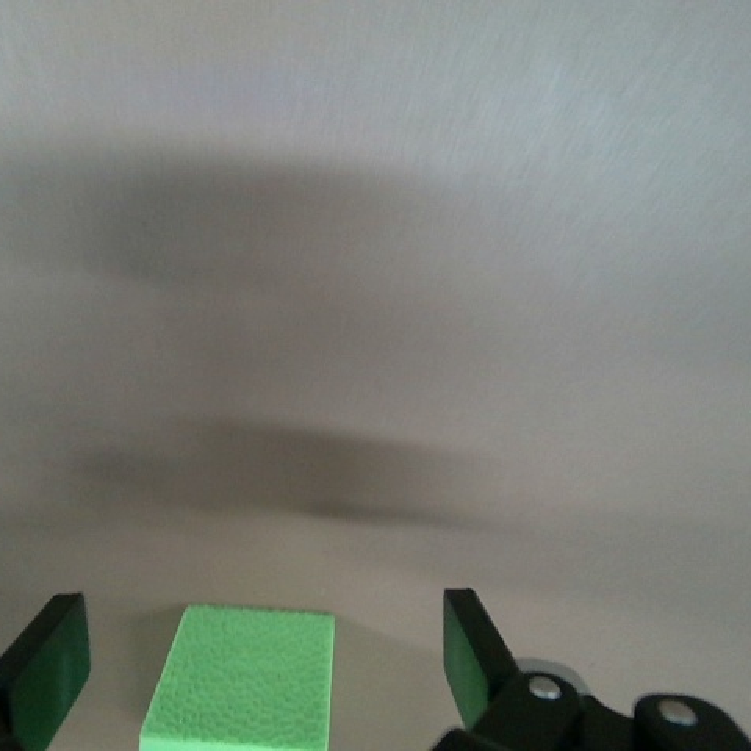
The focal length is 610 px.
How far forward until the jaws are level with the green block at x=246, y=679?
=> 3.3 centimetres
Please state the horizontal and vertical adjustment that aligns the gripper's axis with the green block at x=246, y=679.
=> Left: 0.9 centimetres, then down: 4.6 centimetres
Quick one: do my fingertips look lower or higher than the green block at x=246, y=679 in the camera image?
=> Higher
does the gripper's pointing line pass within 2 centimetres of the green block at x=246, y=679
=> No
